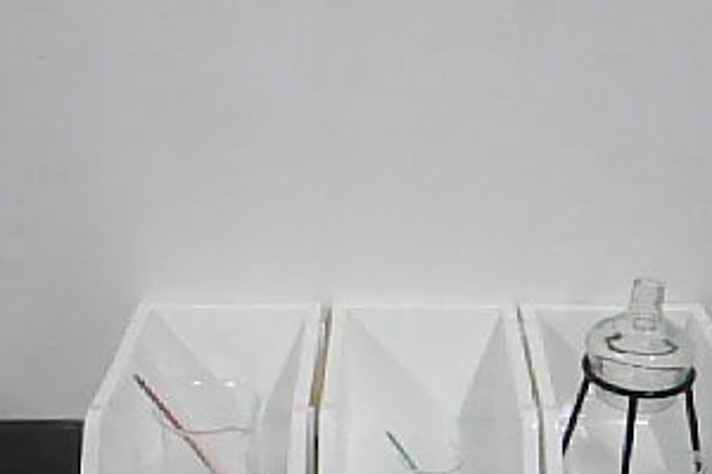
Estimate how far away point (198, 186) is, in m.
0.941
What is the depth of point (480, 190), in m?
0.944
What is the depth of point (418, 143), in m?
0.932
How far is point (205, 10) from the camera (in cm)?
88.4
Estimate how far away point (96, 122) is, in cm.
91.7
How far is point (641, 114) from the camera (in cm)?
91.9
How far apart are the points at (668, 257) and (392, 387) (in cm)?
26.0
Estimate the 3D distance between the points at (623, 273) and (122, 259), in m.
0.420
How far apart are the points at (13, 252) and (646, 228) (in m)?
0.528
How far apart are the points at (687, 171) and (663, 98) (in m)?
0.065
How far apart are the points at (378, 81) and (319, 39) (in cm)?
5.6
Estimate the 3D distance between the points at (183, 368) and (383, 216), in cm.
22.1
